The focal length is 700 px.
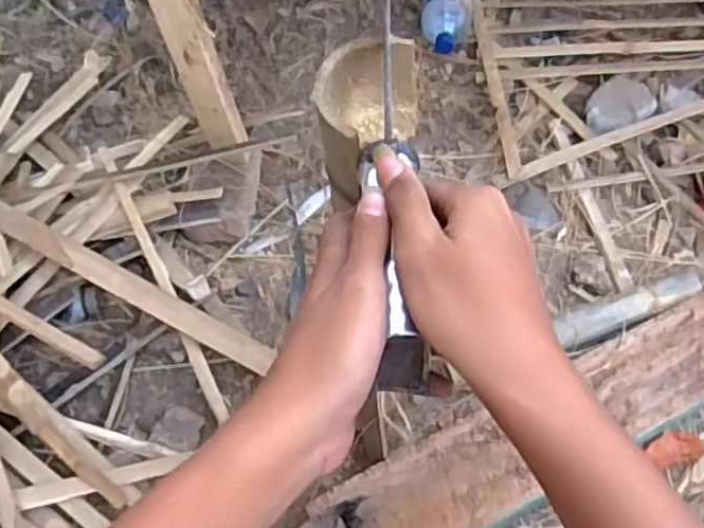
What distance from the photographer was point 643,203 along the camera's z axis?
3.343ft

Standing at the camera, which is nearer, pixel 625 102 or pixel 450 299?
pixel 450 299

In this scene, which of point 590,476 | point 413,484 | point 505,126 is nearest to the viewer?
point 590,476

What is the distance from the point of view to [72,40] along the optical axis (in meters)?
1.224

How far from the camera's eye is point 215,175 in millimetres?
995

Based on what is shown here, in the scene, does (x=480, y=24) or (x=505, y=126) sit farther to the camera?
(x=480, y=24)

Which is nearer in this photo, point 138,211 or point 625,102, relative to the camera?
point 138,211

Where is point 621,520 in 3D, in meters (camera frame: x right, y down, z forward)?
(0.104, 0.098, 0.268)

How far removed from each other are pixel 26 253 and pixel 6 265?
43mm

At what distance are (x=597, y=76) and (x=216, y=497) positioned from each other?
1069 mm

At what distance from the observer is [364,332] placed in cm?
31.0

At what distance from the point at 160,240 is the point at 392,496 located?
0.455 metres

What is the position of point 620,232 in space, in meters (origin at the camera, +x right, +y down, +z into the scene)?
(0.377, -0.045, 0.971)

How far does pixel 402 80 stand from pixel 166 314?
19.98 inches

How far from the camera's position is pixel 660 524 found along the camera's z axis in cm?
26.5

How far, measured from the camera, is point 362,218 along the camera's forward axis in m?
0.346

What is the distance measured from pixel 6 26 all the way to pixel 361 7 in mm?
621

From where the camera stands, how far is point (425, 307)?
1.025 feet

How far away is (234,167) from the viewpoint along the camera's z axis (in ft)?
3.311

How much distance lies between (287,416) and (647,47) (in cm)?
111.1

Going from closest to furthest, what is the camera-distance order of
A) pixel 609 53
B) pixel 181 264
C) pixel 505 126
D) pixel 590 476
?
pixel 590 476, pixel 181 264, pixel 505 126, pixel 609 53

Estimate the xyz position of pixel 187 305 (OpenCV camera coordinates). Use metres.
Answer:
(-0.201, 0.050, 0.872)

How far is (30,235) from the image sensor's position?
858mm
